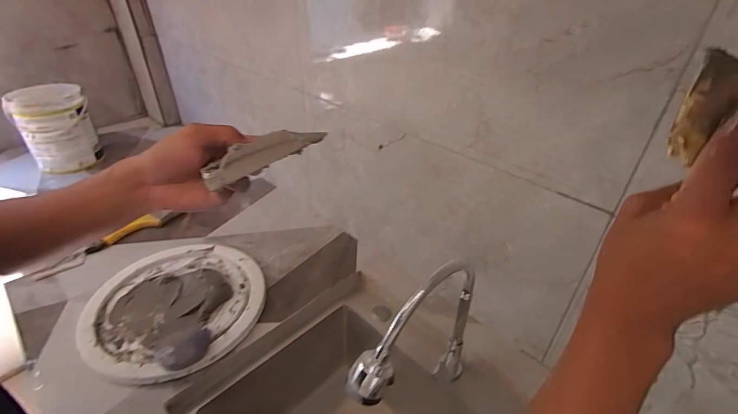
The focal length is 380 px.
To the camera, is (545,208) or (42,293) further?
(42,293)

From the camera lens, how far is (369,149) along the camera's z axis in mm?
702

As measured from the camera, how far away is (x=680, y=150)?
0.710 ft

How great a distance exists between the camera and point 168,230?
0.86 m

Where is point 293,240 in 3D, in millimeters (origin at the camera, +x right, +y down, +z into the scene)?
(-170, 77, 850)

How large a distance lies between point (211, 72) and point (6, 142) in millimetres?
701

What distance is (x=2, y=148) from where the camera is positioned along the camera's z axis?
3.747 feet

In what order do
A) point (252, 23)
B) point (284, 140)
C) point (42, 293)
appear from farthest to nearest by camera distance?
point (252, 23) > point (42, 293) > point (284, 140)

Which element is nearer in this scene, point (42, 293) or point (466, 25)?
point (466, 25)

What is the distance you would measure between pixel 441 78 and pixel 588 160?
22.0 cm

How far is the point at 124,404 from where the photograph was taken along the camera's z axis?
0.54 metres

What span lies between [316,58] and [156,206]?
45.5cm

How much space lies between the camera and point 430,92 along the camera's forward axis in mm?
555

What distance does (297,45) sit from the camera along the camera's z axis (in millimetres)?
753

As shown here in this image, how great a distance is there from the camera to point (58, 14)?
3.625ft

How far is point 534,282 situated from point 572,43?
331mm

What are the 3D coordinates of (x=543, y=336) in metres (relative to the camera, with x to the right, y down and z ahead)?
(0.279, 0.207, 0.602)

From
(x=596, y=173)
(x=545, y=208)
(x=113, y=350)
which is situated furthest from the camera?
(x=113, y=350)

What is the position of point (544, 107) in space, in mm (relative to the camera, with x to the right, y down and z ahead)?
(212, -121, 455)

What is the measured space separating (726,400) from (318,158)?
74.4cm

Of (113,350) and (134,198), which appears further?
(113,350)

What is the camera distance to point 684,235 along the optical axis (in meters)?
0.20

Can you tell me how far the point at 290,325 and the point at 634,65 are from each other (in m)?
0.62
